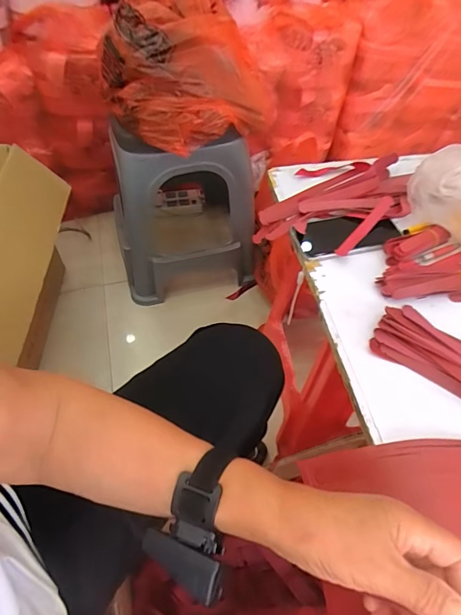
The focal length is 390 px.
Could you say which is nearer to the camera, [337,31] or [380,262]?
[380,262]

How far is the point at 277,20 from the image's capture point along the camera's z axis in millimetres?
1011

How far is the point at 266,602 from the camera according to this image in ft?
2.11

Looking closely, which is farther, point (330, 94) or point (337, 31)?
point (330, 94)

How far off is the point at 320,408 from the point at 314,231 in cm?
32.2

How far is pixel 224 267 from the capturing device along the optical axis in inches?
42.73

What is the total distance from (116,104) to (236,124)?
23.7 centimetres

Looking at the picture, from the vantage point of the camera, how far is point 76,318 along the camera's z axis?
1133mm

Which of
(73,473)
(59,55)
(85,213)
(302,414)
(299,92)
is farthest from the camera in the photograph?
(85,213)

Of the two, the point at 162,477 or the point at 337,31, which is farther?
the point at 337,31

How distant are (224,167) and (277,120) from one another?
17.54 inches

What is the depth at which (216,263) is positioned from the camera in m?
1.07

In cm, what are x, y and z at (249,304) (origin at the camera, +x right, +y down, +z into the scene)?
(5.6, -0.8, 114.7)

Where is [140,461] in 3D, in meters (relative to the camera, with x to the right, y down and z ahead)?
(-0.073, 0.124, 0.318)

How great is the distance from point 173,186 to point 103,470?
115.8cm

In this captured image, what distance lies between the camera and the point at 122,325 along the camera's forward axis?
1.15 meters

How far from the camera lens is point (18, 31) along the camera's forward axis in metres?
0.96

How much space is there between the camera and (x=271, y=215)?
25.76 inches

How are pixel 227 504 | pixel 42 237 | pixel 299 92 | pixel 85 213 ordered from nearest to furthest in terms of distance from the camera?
1. pixel 227 504
2. pixel 42 237
3. pixel 299 92
4. pixel 85 213

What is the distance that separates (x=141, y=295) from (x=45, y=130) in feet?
1.65

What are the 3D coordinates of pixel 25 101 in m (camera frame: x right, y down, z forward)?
(-0.528, -0.530, 1.018)

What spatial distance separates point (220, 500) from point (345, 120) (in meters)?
1.31

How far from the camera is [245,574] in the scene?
66.1cm
